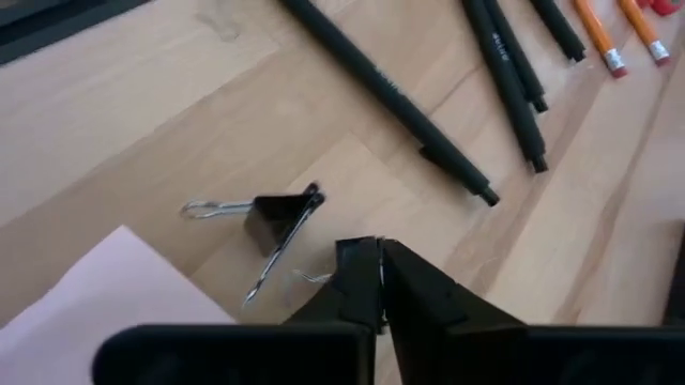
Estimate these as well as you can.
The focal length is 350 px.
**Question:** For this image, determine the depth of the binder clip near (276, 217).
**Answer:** Looks like 0.106 m.

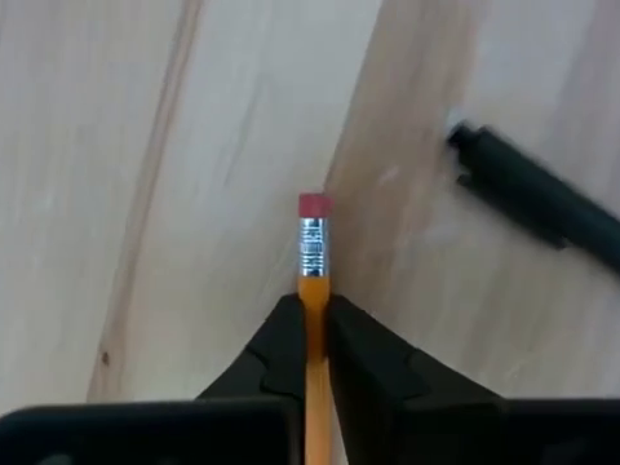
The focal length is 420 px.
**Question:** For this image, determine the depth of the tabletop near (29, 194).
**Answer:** Looks like 0.101 m.

